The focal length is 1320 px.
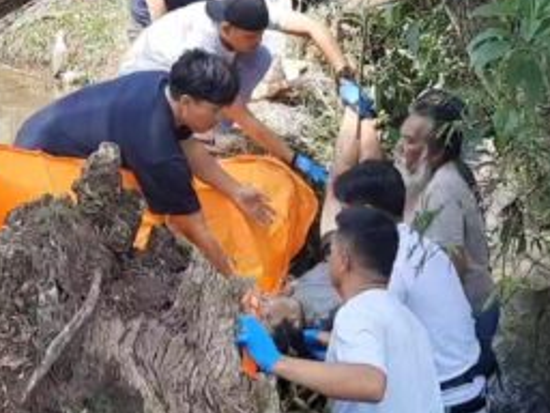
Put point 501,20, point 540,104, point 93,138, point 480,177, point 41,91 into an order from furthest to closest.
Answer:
point 41,91, point 480,177, point 93,138, point 540,104, point 501,20

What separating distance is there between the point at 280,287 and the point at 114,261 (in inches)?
51.8

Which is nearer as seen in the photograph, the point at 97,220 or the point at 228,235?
the point at 97,220

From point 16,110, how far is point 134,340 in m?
5.49

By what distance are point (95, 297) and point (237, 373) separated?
1.35 ft

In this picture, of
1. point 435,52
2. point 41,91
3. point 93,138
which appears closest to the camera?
point 93,138

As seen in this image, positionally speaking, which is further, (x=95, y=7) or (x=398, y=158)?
(x=95, y=7)

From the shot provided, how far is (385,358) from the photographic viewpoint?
3.00 meters

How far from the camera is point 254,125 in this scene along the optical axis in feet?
15.6

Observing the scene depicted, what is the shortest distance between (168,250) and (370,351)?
646 millimetres

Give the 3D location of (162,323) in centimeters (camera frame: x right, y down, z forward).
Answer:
(-27, 28, 312)

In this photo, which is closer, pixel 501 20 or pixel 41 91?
pixel 501 20

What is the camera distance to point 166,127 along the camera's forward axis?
3.76 metres

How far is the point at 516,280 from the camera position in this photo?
509 cm

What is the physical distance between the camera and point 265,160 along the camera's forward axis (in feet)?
15.6

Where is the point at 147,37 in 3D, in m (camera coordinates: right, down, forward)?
(-0.47, -0.62, 4.85)

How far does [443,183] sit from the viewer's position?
156 inches

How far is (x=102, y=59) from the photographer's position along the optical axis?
334 inches

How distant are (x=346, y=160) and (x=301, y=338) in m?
1.20

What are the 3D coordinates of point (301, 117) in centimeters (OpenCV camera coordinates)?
(12, -39, 581)

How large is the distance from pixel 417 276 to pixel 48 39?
19.9 ft

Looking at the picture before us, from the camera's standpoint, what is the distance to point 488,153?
4763 millimetres

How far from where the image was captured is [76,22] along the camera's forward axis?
912 cm
